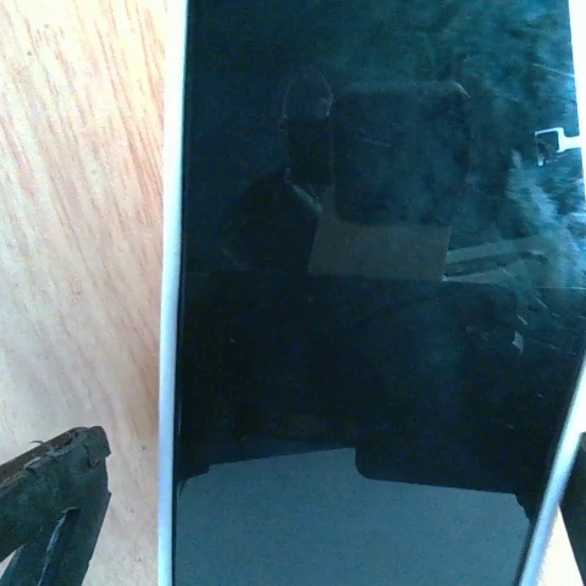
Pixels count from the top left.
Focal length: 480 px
Question: Which way should the white case at (171, 307) be pushed to move it toward the nearest side edge of the photo, left or right?
Answer: left

Question: Does a leftward nudge carry the white case at (171, 307) away from the centre or toward the centre of the image?
Answer: away from the centre

